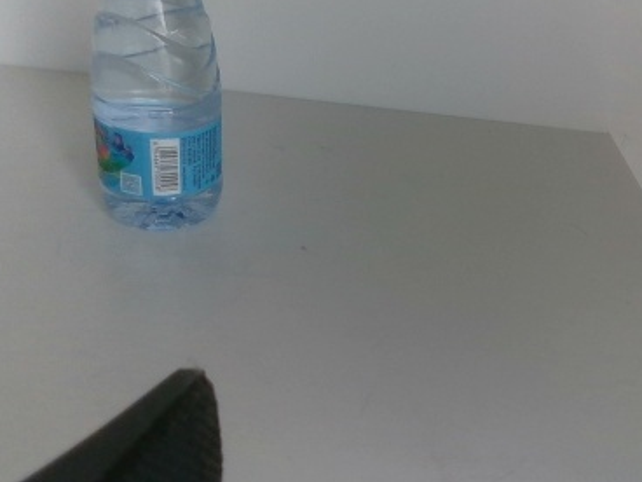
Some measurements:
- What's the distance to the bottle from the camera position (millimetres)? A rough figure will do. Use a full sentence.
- The camera is separated from the bottle by 402 millimeters.
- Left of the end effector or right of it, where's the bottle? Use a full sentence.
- Aligning the TCP with the bottle requires a shift to the left.
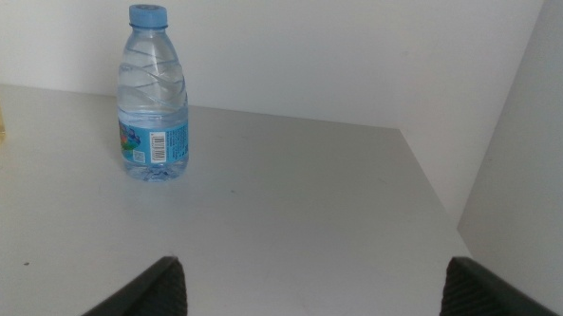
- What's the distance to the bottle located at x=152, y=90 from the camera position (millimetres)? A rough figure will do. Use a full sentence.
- The camera is separated from the bottle located at x=152, y=90 by 401 millimeters.
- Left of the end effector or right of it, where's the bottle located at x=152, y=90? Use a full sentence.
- Aligning the TCP with the bottle located at x=152, y=90 requires a shift to the left.
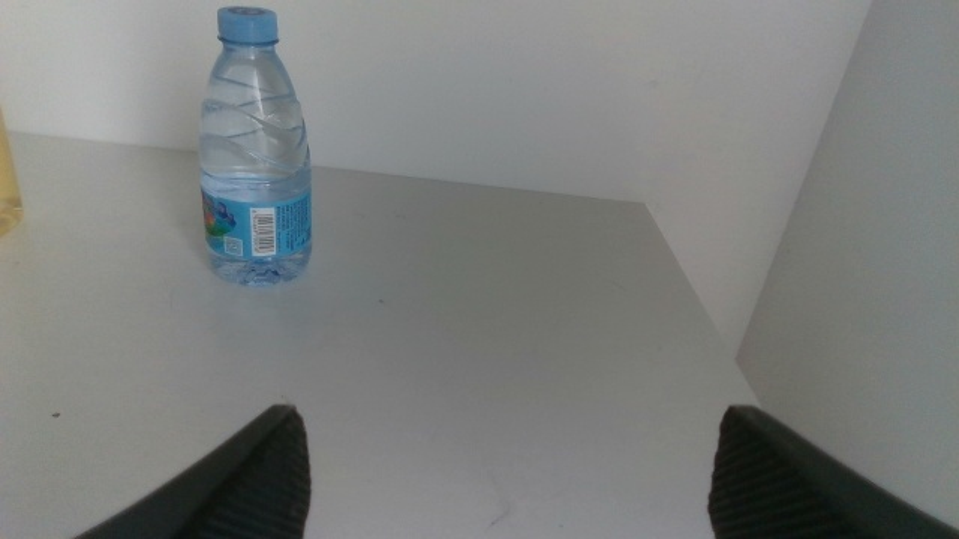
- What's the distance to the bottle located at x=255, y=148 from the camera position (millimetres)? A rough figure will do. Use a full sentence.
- The camera is separated from the bottle located at x=255, y=148 by 403 millimeters.
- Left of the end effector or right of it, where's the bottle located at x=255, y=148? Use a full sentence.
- Aligning the TCP with the bottle located at x=255, y=148 requires a shift to the left.
